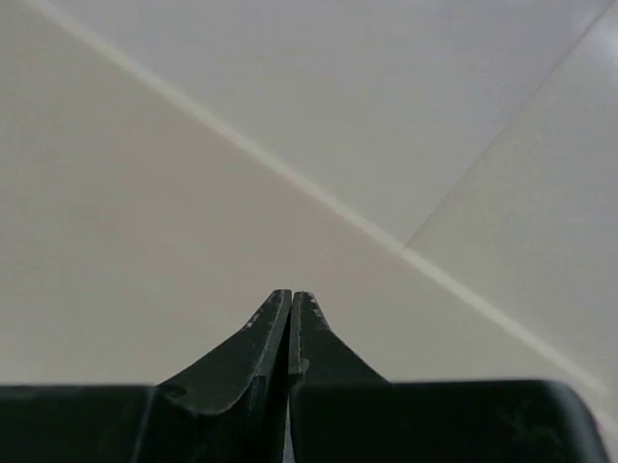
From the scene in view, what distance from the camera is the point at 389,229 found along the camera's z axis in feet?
2.158

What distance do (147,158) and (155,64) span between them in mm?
105

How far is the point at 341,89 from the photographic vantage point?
1.921 feet

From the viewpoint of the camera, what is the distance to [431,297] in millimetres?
694

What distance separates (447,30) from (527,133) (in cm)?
17.2

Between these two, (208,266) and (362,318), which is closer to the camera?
(208,266)

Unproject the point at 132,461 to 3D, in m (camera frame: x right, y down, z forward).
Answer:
(-0.011, 0.014, 0.029)

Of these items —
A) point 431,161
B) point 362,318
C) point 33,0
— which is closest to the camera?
point 33,0

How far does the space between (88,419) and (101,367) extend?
2.358 ft

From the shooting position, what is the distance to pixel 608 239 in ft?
2.287

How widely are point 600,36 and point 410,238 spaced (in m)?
0.338

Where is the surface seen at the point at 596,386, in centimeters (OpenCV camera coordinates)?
(48.1, 25.9, 79.0)

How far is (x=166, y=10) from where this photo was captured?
0.529 meters

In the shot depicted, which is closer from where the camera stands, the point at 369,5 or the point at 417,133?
the point at 369,5

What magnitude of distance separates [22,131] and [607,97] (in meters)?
0.713

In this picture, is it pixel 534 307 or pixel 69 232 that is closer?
pixel 69 232

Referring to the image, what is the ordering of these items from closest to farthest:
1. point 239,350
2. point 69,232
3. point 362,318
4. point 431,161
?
point 239,350
point 69,232
point 431,161
point 362,318

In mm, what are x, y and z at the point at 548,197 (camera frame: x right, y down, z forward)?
(331, -47, 664)

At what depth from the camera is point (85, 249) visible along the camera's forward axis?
59.7 cm

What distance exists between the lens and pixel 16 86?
0.518 metres

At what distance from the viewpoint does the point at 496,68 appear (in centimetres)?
59.9

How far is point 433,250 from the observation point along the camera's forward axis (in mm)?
675

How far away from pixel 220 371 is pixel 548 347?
0.792 meters
